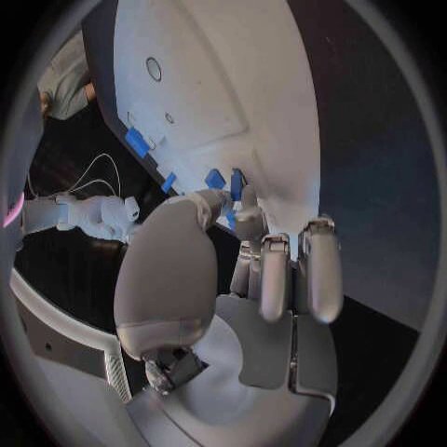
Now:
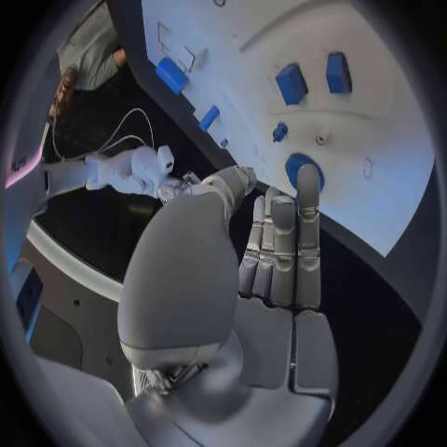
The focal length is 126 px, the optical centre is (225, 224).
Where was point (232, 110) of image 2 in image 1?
[188, 179]
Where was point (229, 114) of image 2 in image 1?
[186, 180]
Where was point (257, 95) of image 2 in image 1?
[203, 176]
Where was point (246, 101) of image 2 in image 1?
[196, 177]
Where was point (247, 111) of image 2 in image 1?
[198, 182]
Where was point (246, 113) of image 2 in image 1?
[197, 183]
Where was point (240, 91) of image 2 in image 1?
[192, 171]
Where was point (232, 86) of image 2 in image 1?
[186, 166]
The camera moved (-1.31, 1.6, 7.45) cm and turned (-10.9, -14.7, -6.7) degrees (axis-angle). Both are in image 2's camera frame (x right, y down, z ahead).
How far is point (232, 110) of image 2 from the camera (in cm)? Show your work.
In image 1: (188, 179)
Lens distortion: too large to triangulate
Depth by eye ≈ 16.8 cm
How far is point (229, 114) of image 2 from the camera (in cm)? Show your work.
In image 1: (186, 180)
Lens distortion: too large to triangulate
Depth by eye ≈ 18.1 cm
